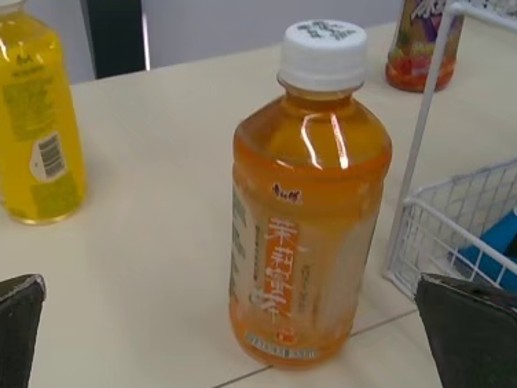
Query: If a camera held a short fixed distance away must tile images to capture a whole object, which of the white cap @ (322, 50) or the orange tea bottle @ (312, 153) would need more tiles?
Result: the orange tea bottle
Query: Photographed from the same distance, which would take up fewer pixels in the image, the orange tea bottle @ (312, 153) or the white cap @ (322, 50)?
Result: the white cap
